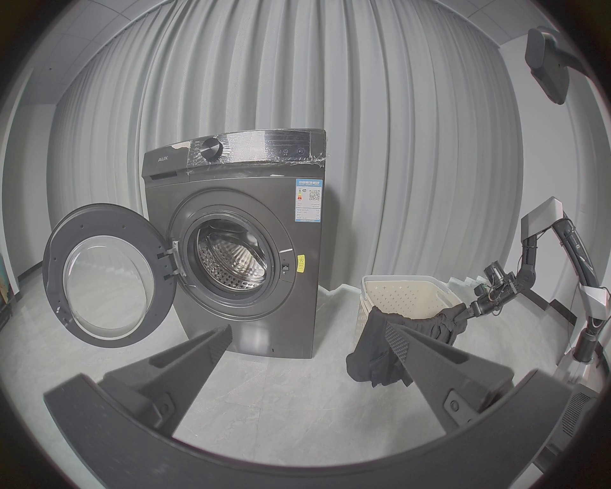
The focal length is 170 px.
closer one (the spot at pixel (306, 340), the spot at pixel (441, 228)):
The spot at pixel (306, 340)
Euclidean the spot at pixel (441, 228)–the spot at pixel (419, 294):
0.652 m
depth to the spot at pixel (352, 385):
0.512 m
depth at the spot at pixel (170, 251):
0.453 m
the spot at pixel (419, 294) camera distance:
0.677 m
the spot at pixel (223, 206)-the spot at pixel (325, 319) closer to camera:
The spot at pixel (223, 206)
